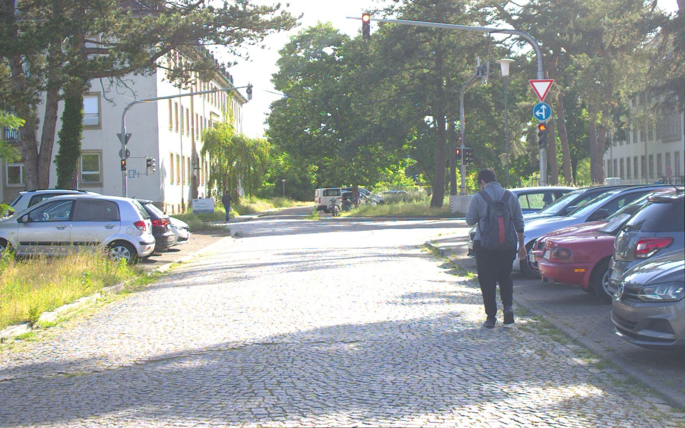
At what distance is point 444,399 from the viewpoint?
876 centimetres

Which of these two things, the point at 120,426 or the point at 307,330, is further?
the point at 307,330

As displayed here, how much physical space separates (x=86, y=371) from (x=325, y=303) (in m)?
5.89

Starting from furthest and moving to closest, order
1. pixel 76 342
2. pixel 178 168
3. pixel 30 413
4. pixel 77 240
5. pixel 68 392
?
pixel 178 168 → pixel 77 240 → pixel 76 342 → pixel 68 392 → pixel 30 413

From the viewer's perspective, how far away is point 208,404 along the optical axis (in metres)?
8.51

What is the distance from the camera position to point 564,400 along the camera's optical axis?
880 centimetres

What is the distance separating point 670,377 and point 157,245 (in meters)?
16.3

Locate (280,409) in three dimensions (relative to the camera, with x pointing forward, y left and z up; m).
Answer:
(8.41, 0.41, -1.36)

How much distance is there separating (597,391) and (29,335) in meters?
6.98

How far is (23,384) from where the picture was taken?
1003 centimetres

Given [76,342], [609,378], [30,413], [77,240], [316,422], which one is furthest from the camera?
[77,240]

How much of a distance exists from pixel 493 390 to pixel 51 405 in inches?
128

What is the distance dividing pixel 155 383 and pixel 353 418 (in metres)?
2.27

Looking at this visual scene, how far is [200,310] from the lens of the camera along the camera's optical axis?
15.6 metres

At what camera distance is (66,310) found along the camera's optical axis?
52.8 ft

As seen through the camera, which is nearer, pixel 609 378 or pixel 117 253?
pixel 609 378

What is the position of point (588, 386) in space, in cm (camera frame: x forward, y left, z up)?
(958, -195, -138)

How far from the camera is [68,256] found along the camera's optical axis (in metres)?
21.6

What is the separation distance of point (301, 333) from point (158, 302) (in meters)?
4.79

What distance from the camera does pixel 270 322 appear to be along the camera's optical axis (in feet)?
45.5

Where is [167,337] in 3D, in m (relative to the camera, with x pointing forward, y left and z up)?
(12.82, 1.81, -1.34)

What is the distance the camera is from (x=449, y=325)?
1363 centimetres

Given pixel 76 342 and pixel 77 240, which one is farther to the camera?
pixel 77 240
